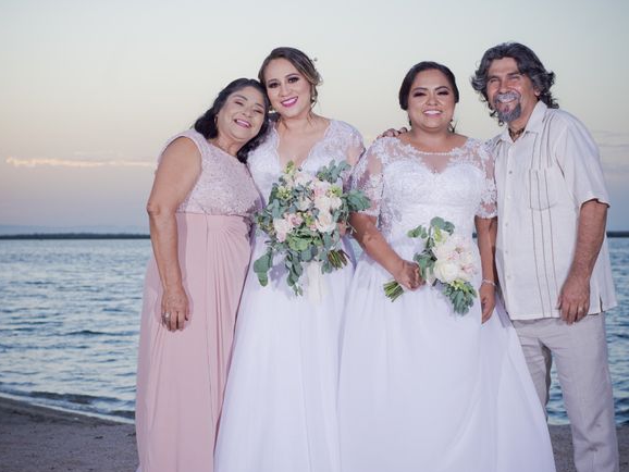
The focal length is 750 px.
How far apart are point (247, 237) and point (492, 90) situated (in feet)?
6.18

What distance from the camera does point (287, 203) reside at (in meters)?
4.40

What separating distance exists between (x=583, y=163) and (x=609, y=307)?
92 centimetres

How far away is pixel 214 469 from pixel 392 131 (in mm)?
2454

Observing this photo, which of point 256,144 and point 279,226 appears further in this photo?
point 256,144

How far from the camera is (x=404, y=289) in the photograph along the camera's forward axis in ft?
15.1

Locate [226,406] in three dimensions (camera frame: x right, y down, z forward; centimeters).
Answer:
(-55, 107, 472)

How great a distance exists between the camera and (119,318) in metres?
23.0

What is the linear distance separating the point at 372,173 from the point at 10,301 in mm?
26478

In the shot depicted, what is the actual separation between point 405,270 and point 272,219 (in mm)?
855

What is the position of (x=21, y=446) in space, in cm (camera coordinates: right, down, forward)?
(-290, 208, 747)

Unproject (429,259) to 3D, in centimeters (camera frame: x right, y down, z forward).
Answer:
(66, 14, 433)

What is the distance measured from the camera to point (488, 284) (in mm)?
4796

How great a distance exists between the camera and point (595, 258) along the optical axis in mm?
4547

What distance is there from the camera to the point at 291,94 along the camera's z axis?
202 inches

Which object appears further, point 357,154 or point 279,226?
point 357,154

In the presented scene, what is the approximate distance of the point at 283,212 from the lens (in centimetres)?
437

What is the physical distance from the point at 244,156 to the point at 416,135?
120 cm

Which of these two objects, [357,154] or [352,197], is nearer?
[352,197]

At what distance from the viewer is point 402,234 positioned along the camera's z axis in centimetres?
476

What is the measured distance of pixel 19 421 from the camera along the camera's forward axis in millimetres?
9145
